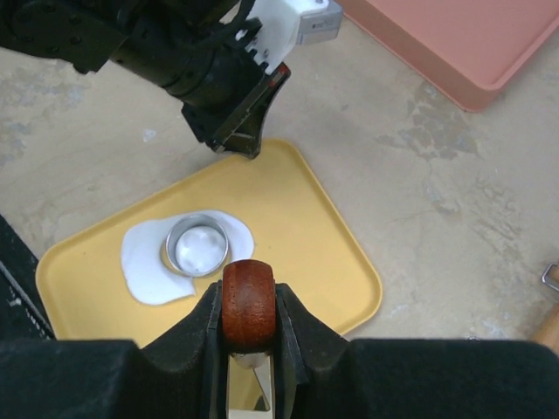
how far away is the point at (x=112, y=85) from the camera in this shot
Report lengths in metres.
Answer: Approximately 0.451 metres.
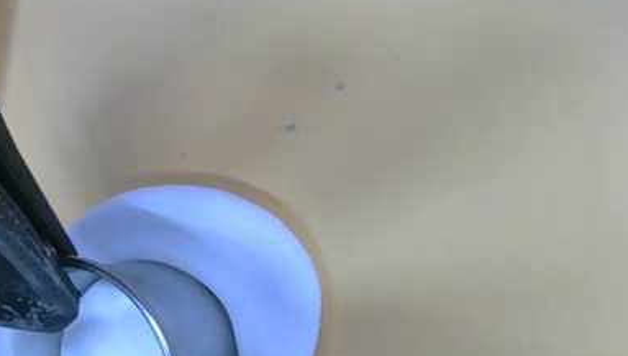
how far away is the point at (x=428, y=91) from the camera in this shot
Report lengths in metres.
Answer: Approximately 0.158 metres.
